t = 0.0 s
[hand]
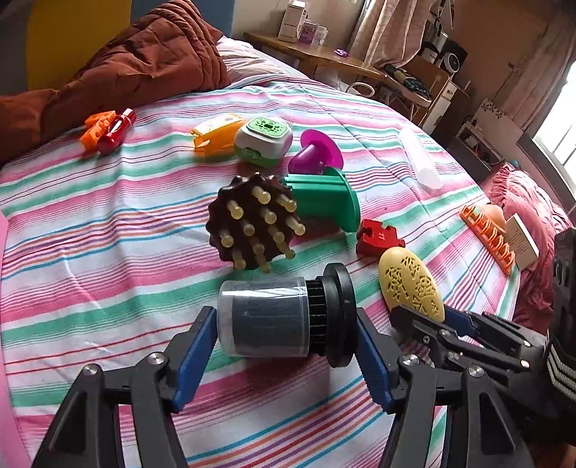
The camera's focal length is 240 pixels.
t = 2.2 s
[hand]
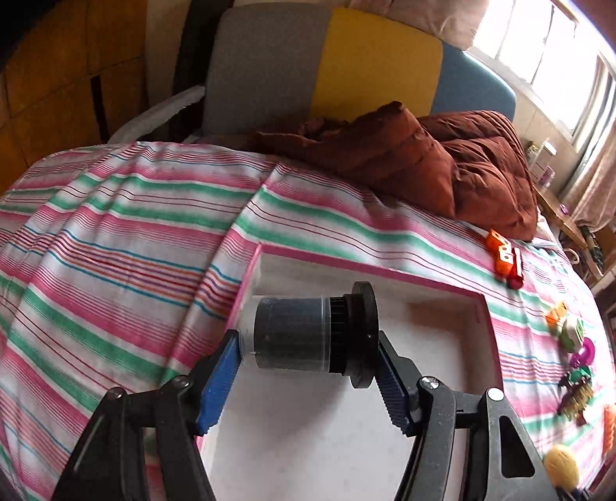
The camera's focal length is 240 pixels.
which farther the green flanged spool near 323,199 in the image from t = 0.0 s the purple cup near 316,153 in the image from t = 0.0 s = purple cup
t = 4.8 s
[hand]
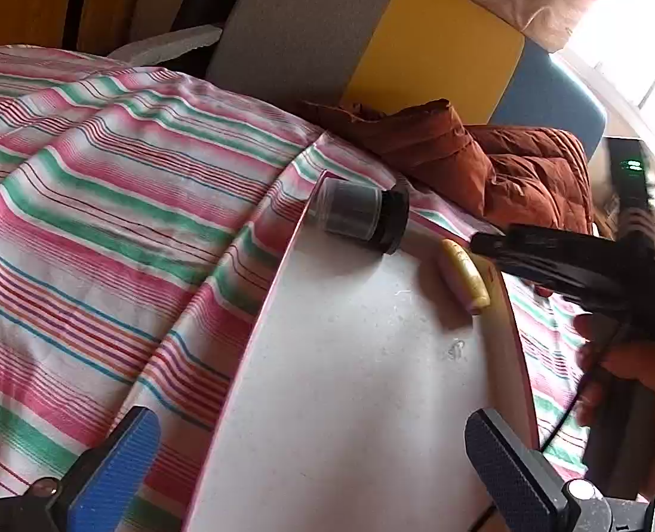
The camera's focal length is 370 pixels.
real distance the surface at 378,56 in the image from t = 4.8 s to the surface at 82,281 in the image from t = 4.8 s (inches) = 35.4
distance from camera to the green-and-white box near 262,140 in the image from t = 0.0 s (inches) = 8.2
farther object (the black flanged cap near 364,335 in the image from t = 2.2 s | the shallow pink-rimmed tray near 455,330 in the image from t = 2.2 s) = shallow pink-rimmed tray
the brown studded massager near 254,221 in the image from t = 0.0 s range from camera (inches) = 5.7
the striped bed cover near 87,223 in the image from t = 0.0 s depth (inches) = 5.8
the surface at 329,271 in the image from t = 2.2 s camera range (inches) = 6.5
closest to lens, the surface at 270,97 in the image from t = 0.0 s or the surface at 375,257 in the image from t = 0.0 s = surface at 375,257 in the image from t = 0.0 s
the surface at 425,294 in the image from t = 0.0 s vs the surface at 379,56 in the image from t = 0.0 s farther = surface at 379,56 in the image from t = 0.0 s
